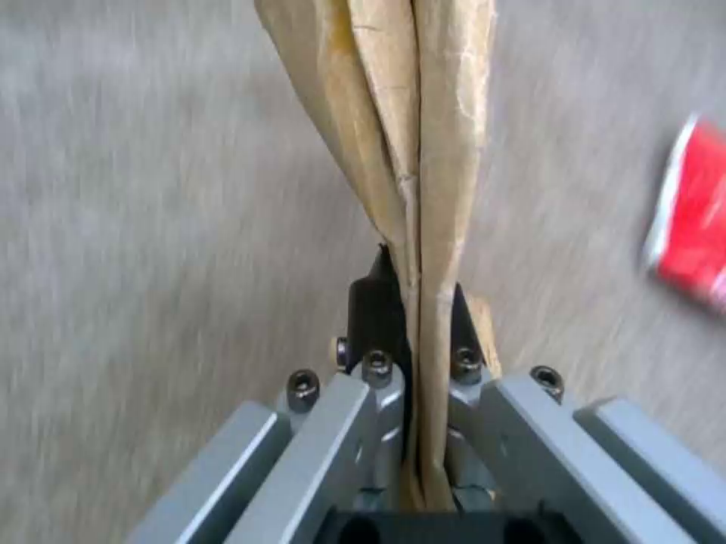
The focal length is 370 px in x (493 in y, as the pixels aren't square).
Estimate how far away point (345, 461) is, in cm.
7.2
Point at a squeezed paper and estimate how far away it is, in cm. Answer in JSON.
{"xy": [420, 189], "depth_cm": 9.4}
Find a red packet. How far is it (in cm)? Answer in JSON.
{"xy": [693, 227], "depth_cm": 24.0}
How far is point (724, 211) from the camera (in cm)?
24.4
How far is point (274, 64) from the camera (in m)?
0.20
